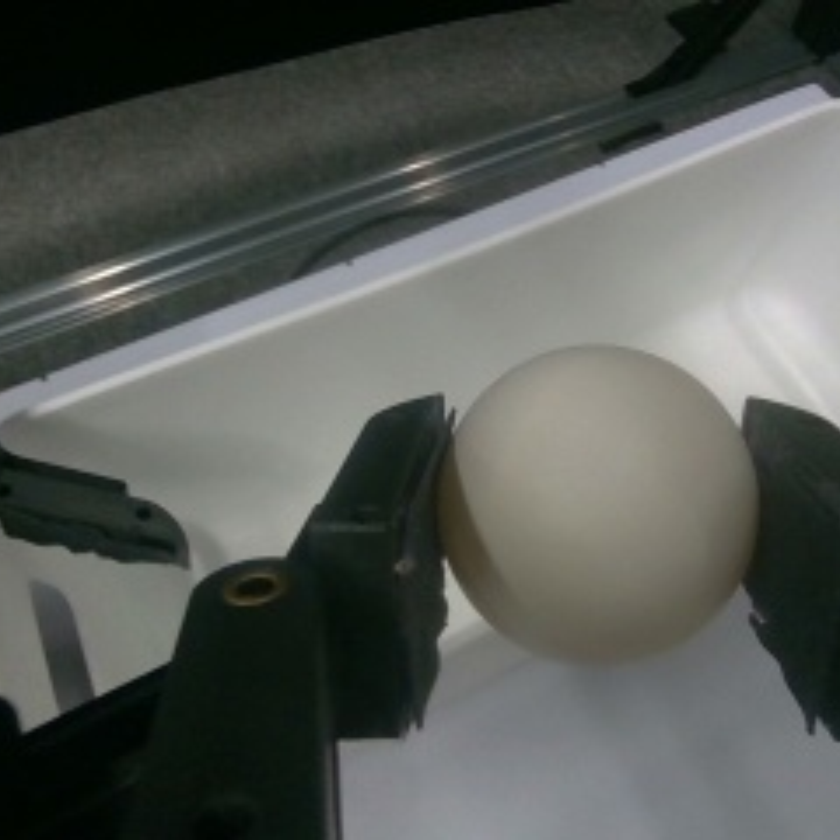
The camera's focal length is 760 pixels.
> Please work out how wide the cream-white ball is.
~3.8 centimetres
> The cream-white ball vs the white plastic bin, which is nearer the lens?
The cream-white ball
